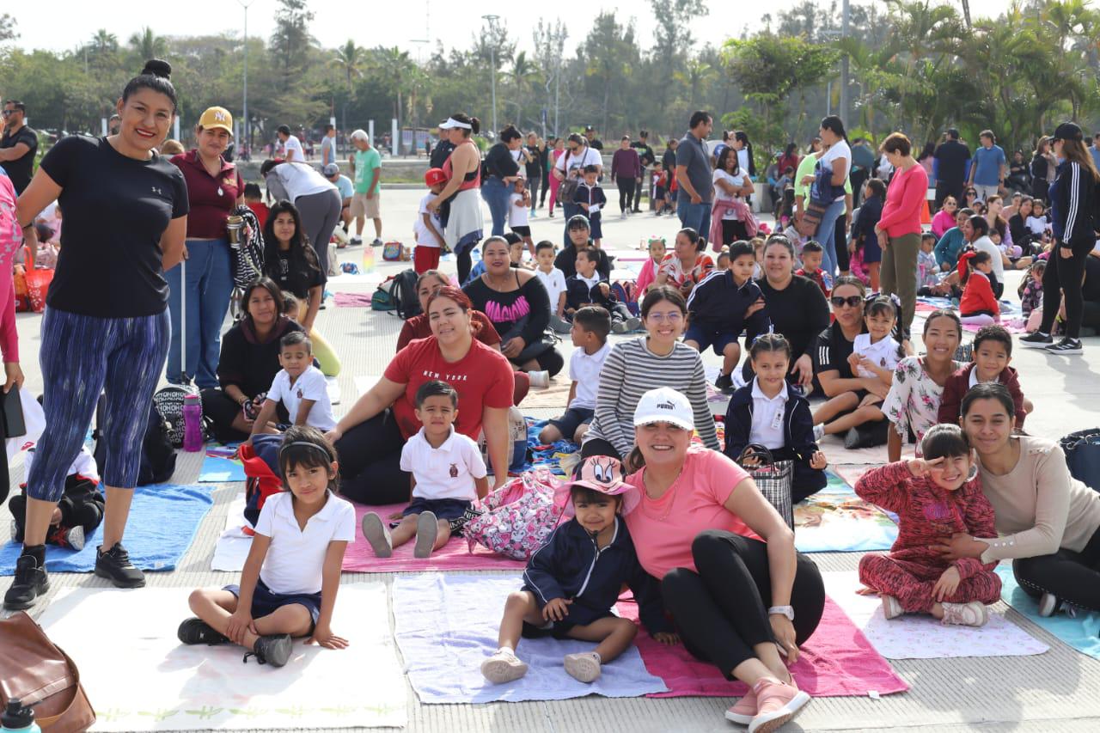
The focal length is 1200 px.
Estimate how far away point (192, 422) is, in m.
6.969
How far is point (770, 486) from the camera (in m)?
5.004
